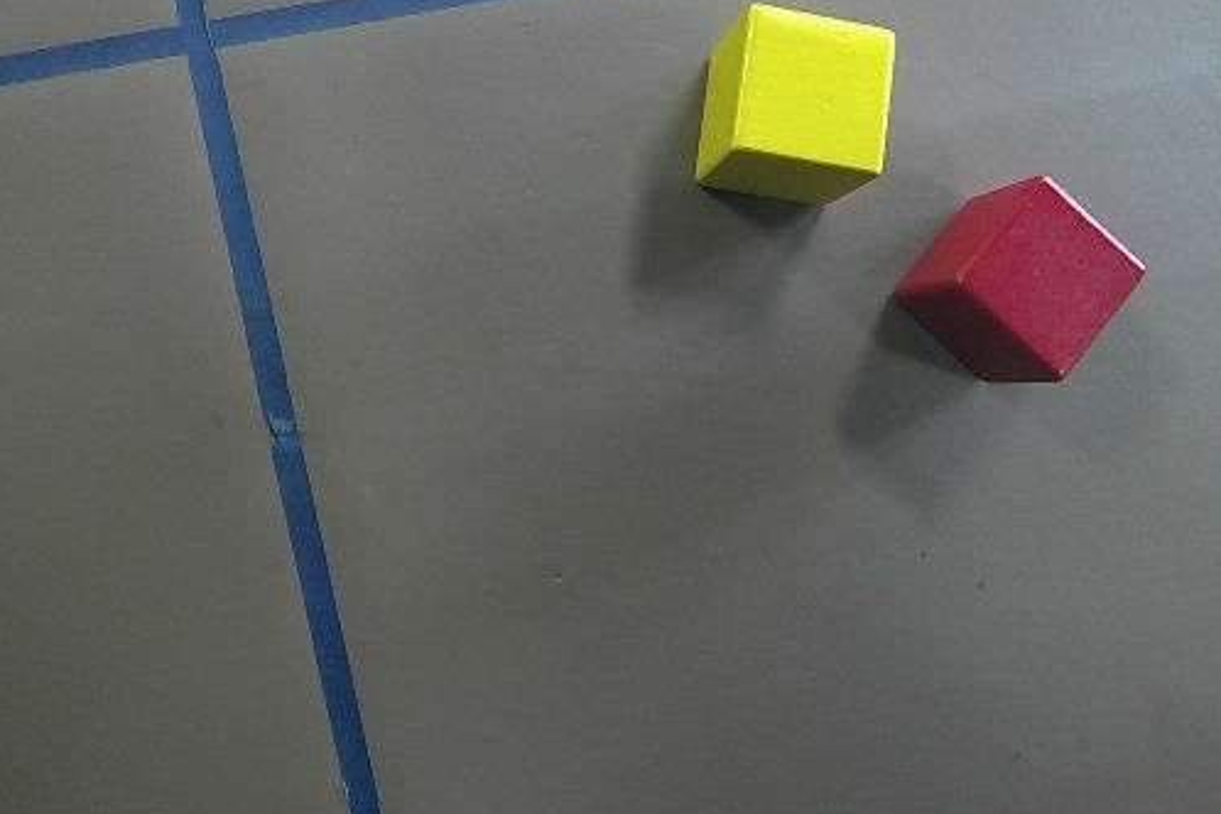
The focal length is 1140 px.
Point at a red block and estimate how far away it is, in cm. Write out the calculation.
Pixel: (1018, 285)
Edge pixels: (957, 354), (1085, 215)
Span in the image = √((1085 − 957)² + (354 − 215)²) = 189 px
True span ≈ 6.3 cm
Depth = focal length × true span ÷ span in the image = 1140 × 6.3 ÷ 189 = 38.0 cm
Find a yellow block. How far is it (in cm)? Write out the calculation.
Pixel: (802, 82)
Edge pixels: (785, 200), (810, 15)
Span in the image = √((810 − 785)² + (200 − 15)²) = 187 px
True span ≈ 6.2 cm
Depth = focal length × true span ÷ span in the image = 1140 × 6.2 ÷ 187 = 37.8 cm
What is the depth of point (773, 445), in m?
0.40
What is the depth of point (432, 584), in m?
0.38
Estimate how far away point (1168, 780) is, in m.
0.41
